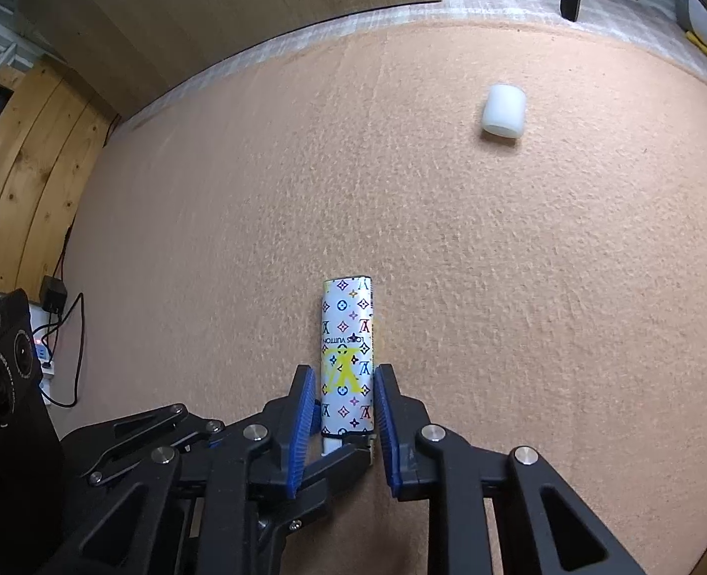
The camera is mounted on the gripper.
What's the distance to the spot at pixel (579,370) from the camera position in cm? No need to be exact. ~10 cm.
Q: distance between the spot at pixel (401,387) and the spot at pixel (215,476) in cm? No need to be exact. ~8 cm.
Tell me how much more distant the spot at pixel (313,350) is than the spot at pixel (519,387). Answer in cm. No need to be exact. ~4 cm.
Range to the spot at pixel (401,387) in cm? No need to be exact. ~12 cm.
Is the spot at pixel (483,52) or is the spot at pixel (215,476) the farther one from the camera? The spot at pixel (483,52).
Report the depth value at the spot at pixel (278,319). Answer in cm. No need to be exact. ~15 cm.
